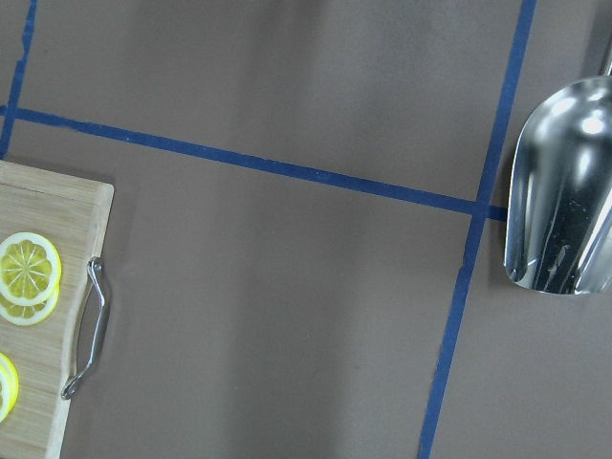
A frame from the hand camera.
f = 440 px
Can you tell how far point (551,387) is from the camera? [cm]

about 32.2 cm

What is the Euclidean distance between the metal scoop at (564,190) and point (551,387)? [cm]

about 14.4 cm

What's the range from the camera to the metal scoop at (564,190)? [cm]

about 30.1 cm

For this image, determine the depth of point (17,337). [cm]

about 36.1 cm

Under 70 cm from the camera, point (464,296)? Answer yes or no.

yes

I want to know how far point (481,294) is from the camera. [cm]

about 33.0 cm

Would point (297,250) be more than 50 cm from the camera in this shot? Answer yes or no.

no

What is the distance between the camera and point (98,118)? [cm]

about 37.2 cm

